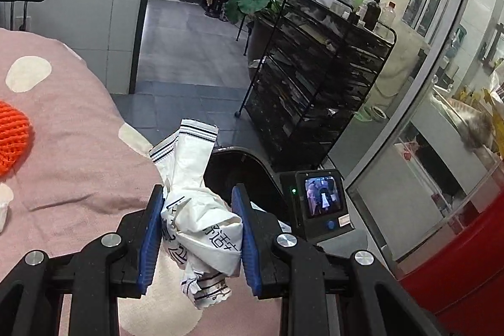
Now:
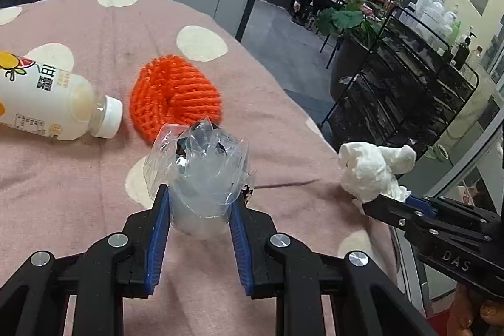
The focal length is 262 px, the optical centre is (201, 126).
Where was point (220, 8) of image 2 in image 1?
[114, 19]
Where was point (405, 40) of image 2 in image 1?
[307, 12]
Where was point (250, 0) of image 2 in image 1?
[142, 5]
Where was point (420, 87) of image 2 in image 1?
[328, 55]
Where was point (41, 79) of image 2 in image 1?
out of view
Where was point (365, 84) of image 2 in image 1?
[274, 64]
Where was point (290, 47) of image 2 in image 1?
[204, 42]
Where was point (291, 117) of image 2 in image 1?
[96, 129]
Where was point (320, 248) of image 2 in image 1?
hidden
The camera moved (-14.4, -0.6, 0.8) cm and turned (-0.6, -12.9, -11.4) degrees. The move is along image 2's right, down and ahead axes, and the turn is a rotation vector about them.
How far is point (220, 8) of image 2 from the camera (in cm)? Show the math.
In image 1: (114, 19)
Lens distortion: too large to triangulate
Depth ≈ 122.7 cm
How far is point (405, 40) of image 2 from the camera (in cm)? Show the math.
In image 1: (307, 12)
Lens distortion: too large to triangulate
Depth ≈ 86.6 cm
